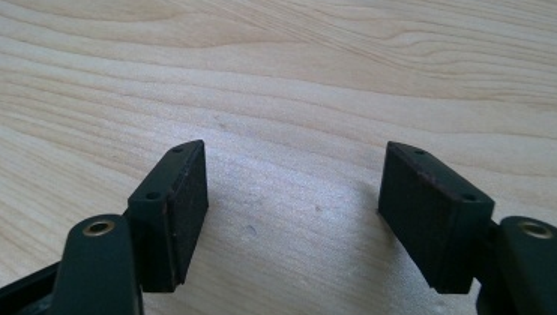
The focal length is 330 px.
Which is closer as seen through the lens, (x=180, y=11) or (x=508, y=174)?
(x=508, y=174)

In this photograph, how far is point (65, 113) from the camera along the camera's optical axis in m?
0.12

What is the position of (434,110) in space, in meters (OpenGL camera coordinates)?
(0.060, 0.018, -0.127)

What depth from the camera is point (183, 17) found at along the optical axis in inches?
5.89

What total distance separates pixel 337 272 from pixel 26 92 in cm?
13.5

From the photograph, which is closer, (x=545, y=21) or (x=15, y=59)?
(x=15, y=59)

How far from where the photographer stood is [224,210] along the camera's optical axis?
4.13 inches

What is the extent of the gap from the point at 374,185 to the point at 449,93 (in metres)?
0.05

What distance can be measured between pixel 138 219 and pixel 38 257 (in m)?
0.06

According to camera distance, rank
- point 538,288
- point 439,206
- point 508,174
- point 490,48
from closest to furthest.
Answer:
point 538,288 < point 439,206 < point 508,174 < point 490,48

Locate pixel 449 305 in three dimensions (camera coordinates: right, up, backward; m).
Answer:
(0.048, -0.042, -0.093)

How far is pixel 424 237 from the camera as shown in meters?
0.07

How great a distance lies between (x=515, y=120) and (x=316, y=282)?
0.10 meters

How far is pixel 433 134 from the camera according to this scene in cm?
12.2

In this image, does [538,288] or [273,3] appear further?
[273,3]

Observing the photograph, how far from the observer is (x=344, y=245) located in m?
0.10

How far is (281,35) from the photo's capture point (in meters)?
0.14

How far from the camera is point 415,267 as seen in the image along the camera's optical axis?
98 mm

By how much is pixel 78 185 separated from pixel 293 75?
0.292 feet

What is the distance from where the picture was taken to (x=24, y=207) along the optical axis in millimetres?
103

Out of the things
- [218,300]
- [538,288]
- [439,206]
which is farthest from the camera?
[218,300]

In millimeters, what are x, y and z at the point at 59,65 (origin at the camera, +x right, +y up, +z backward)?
(-92, 39, -133)

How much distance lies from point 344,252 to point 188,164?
55 mm
